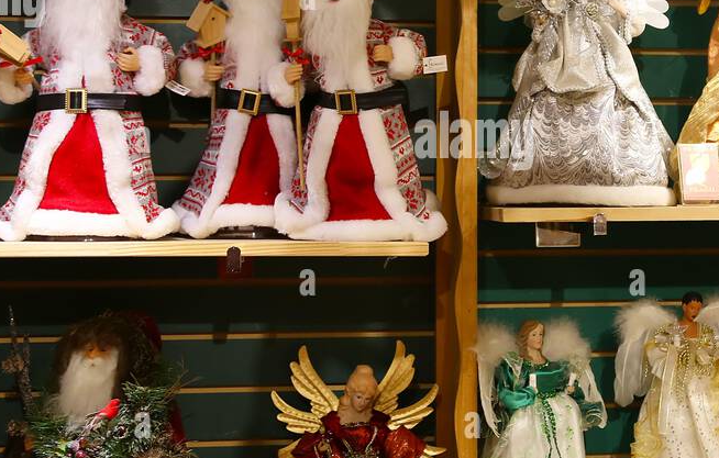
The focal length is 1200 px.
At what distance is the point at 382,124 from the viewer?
99.5 inches

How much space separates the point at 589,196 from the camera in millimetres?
2442

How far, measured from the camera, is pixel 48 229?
244 cm

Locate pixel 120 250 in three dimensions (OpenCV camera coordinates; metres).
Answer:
(-0.46, 0.04, 2.37)

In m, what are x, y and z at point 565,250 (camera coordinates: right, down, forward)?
(0.48, 0.05, 2.78)

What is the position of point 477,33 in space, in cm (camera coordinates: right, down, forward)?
(26, -43, 265)

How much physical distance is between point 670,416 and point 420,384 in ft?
1.88

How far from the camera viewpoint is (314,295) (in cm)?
279

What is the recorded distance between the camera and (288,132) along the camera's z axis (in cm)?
260

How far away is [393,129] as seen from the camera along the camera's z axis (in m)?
2.54

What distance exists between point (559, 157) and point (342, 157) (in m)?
0.45

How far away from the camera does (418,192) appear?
2.54m

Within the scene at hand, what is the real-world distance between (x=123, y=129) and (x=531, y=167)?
0.84 metres

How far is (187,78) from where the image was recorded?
8.57ft

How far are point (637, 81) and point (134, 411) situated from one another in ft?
4.11

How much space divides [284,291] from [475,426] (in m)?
0.58

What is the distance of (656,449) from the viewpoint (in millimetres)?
2591

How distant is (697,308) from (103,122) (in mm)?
1327
